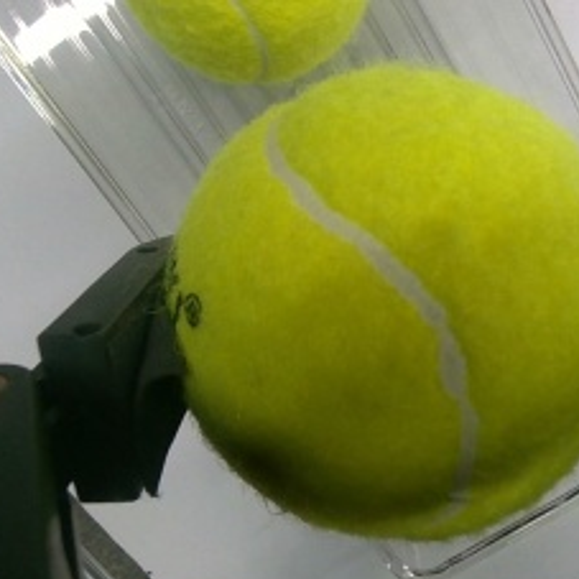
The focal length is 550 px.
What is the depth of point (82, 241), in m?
0.187
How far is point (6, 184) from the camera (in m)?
0.181
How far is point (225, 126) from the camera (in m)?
0.180
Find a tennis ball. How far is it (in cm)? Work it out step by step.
Pixel: (248, 42)
Edge pixels: (159, 40), (345, 40)
Size in pixels = 345 − 159 = 186 px
Real size ≈ 4.5 cm
Depth = focal length × real size / size in pixels = 550 × 4.5 / 186 = 13.3 cm
